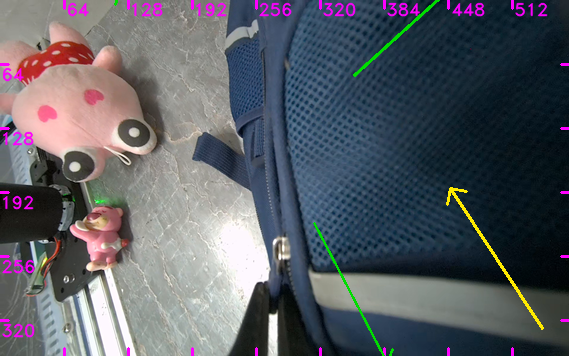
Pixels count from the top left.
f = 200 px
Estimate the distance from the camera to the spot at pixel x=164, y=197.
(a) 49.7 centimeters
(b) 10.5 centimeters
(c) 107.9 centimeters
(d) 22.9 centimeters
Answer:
(d)
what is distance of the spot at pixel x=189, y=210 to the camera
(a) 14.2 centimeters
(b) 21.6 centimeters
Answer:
(b)
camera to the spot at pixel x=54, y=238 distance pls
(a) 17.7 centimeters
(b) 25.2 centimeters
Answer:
(b)
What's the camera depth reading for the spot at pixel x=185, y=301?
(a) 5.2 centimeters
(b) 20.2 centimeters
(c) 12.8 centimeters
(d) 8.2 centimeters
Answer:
(b)
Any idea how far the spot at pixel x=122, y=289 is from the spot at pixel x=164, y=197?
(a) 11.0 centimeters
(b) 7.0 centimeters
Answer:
(a)
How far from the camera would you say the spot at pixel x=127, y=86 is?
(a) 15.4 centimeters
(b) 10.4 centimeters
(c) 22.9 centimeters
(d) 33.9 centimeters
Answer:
(c)
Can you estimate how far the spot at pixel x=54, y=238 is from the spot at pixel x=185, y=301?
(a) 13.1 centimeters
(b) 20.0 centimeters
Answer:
(b)
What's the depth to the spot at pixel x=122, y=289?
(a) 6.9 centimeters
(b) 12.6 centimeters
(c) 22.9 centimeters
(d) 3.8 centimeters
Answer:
(c)
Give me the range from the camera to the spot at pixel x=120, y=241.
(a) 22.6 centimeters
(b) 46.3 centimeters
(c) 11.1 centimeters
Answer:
(a)
